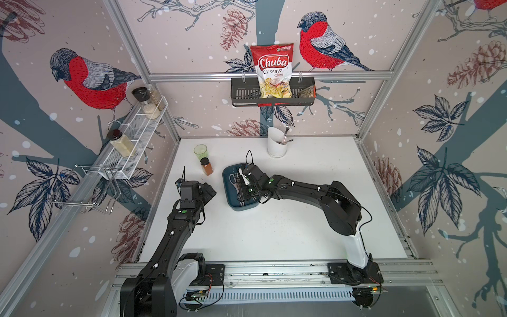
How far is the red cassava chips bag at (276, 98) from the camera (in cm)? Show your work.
Edges: (260, 98), (291, 98)
Physical span ~ 14.6 cm
Span in pixels = 291 - 260 = 31 px
Focal length ~ 190 px
Distance from the camera = focal length * physical span / span in pixels = 190 * 14.6 / 31 = 89.5 cm
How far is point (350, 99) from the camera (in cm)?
110.9
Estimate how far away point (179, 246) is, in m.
0.52
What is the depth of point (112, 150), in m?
0.69
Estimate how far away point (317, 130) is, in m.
1.25
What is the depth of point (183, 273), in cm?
56.2
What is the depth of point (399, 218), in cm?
93.5
